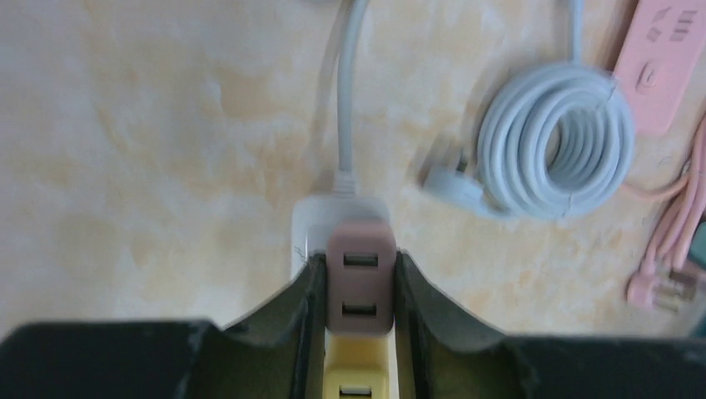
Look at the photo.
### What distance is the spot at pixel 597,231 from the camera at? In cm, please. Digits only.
33.4

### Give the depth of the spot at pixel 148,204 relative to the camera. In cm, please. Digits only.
18.8

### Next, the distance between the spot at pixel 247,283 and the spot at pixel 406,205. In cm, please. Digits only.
11.5

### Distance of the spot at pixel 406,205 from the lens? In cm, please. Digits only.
24.8

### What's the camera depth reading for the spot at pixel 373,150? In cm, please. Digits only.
22.8

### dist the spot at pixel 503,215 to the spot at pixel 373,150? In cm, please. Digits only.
12.0

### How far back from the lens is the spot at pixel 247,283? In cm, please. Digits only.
22.0

